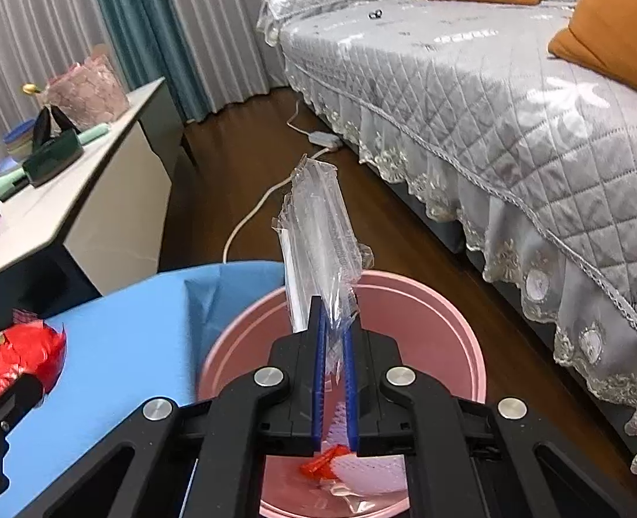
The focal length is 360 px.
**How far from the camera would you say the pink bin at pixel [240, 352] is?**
Approximately 0.357 metres.

